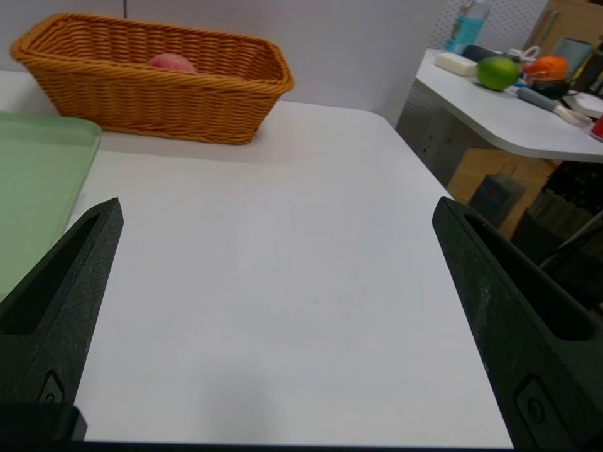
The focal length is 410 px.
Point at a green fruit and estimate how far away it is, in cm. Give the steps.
Location: (499, 69)
Edge pixels: (498, 56), (498, 90)
Size in the image = 90 - 56 = 34 px
Actual size ~ 6.8 cm
Distance = focal length * actual size / size in the image = 410 * 6.8 / 34 = 82.0 cm
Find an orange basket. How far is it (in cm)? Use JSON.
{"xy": [91, 43], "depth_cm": 54.2}
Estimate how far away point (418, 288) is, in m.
0.338
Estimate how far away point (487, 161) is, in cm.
164.1
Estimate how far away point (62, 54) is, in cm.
50.7
